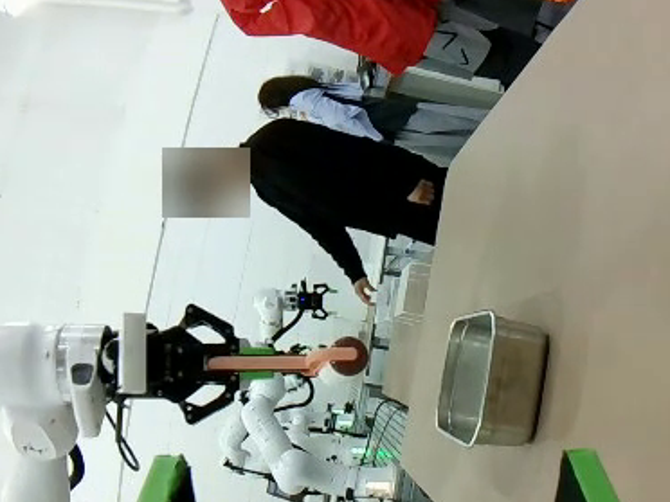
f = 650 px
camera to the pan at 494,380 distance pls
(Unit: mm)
Maybe 535 millimeters.
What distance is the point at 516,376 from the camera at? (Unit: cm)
I'd estimate 54.1 centimeters.
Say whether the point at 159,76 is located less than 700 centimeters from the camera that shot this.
Yes
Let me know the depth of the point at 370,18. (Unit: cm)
It's about 232.8 centimeters away.
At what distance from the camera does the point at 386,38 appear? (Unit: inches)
93.6 inches from the camera.
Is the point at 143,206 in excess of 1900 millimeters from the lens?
Yes
